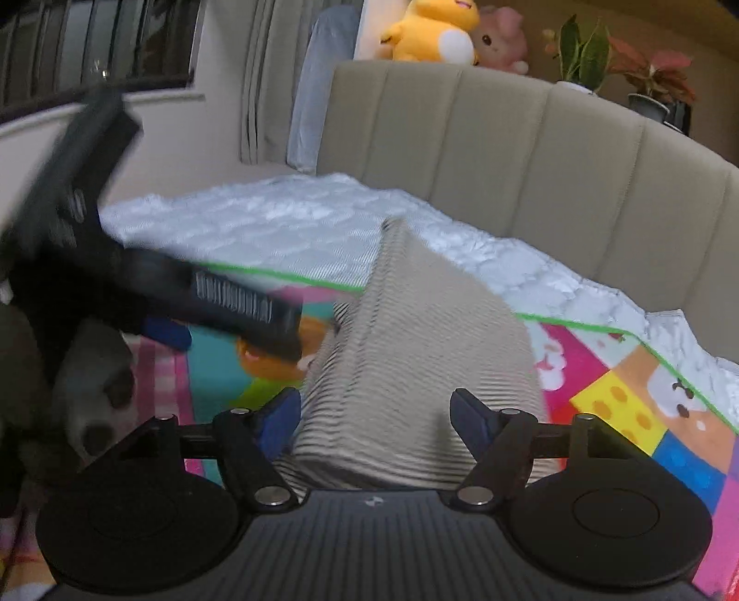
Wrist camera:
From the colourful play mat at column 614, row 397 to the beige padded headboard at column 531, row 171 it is 44 cm.
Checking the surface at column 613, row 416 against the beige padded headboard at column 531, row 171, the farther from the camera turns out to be the beige padded headboard at column 531, row 171.
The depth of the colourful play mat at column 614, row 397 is 27 cm.
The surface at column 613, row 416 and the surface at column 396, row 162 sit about 66 cm from each other.
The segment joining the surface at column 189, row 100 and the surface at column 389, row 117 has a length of 106 cm.
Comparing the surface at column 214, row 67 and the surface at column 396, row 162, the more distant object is the surface at column 214, row 67.
